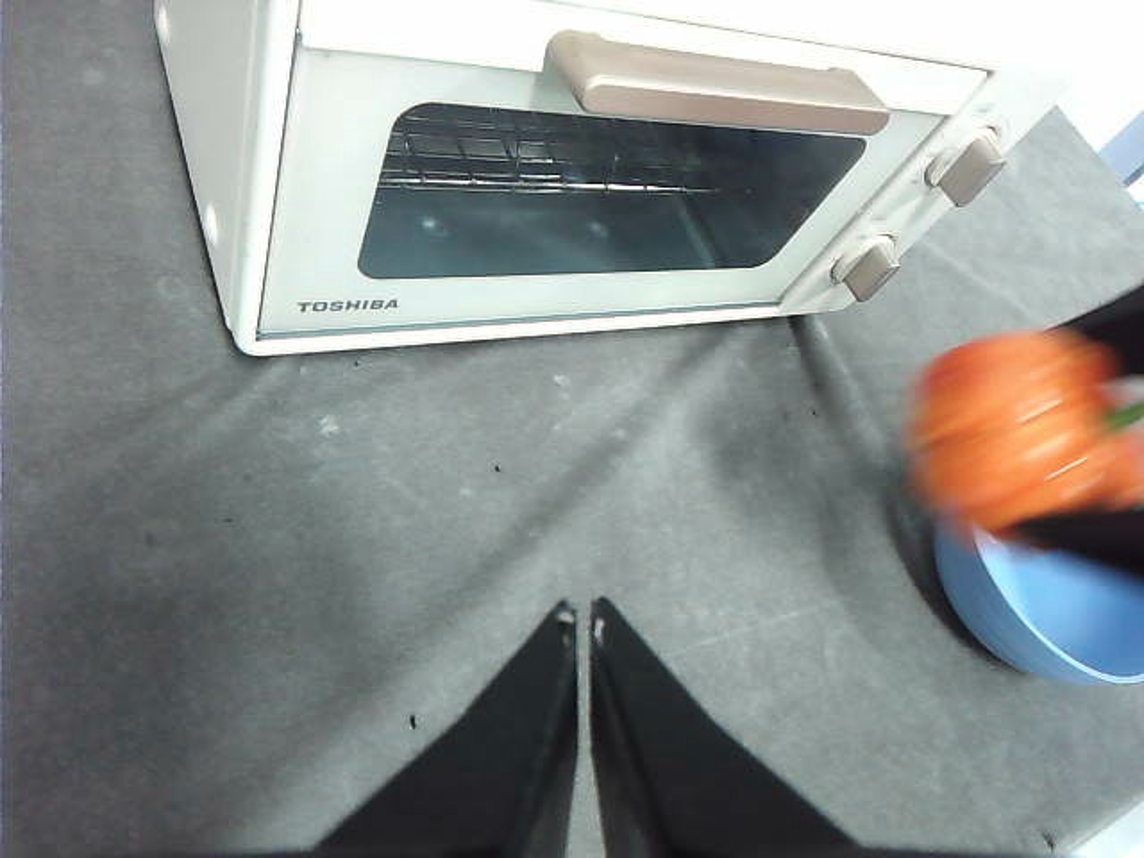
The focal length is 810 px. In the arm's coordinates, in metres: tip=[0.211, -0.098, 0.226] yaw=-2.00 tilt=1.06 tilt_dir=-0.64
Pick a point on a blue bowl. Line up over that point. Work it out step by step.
Blue bowl: at (1059, 615)
Going straight down, the gripper lands at: (382, 850)
Offset right in the image ≈ 0.365 m
Offset up in the image ≈ 0.146 m
Image right, in the arm's axes = (cos(yaw), sin(yaw)) = (cos(-2.00), sin(-2.00)) = (-0.416, -0.909)
Image up, in the arm's axes = (-sin(yaw), cos(yaw)) = (0.909, -0.416)
Move = offset right × image right + offset up × image up = 0.365 × (-0.416, -0.909) + 0.146 × (0.909, -0.416) = (-0.019, -0.393) m
New position = tip + move = (0.211, -0.098) + (-0.019, -0.393) = (0.192, -0.491) m
Length of the move = √((-0.019)² + (-0.393)²) = 0.393 m
Lined up before moving (within 0.02 m)? 0.393 ≥ 0.02, so no
